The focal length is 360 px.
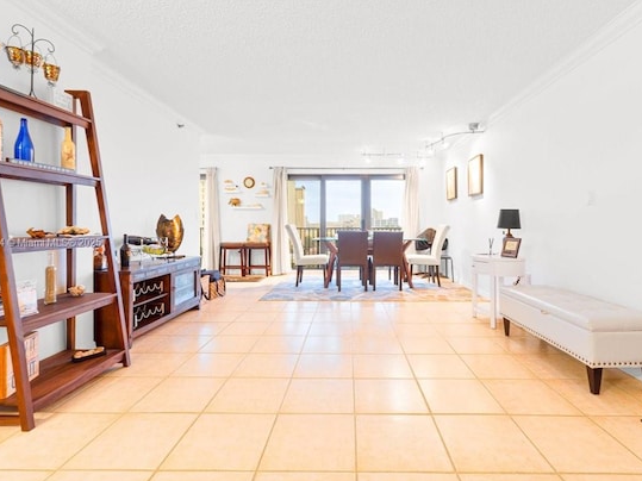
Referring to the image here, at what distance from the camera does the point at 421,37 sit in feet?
9.01

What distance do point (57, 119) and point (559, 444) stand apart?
11.3 ft

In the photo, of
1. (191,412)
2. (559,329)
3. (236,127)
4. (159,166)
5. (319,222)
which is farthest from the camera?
(319,222)

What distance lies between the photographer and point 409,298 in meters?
4.90

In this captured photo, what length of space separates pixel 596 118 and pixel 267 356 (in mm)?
3065

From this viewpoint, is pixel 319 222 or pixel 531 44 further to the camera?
pixel 319 222

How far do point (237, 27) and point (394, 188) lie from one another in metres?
5.75

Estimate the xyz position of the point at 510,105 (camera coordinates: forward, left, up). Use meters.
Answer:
(4.10, -2.19, 1.56)

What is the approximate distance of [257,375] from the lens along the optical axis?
238cm

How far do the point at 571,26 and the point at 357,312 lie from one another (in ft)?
10.4

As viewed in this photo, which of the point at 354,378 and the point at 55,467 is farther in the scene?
the point at 354,378

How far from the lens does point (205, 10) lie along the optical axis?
2.46 metres

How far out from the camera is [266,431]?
1.71 metres

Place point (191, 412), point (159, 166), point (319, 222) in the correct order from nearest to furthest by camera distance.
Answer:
point (191, 412) < point (159, 166) < point (319, 222)

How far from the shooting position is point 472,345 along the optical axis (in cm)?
292

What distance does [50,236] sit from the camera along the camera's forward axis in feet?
7.22

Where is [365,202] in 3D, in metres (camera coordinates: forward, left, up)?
(7.92, -0.98, 0.82)

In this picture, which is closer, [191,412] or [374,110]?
[191,412]

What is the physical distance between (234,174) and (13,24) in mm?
5467

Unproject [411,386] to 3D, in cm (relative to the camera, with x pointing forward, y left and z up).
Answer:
(219, -56, -90)

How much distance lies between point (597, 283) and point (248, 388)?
258cm

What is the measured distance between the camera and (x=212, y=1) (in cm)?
236

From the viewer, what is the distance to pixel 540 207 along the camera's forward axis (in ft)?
11.4
